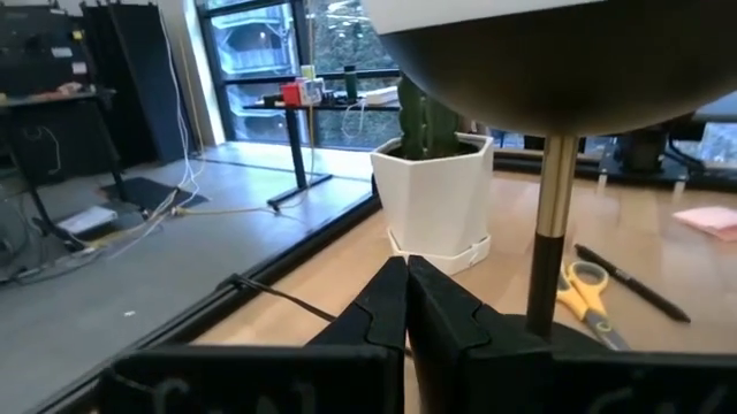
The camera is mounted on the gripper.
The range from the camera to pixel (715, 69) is 10.8 centimetres.
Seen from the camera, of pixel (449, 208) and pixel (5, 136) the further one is pixel (5, 136).
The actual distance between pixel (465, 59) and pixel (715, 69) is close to 7.2 centimetres.
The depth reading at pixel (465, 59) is 12.6 centimetres.
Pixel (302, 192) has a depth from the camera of 317.8 centimetres.
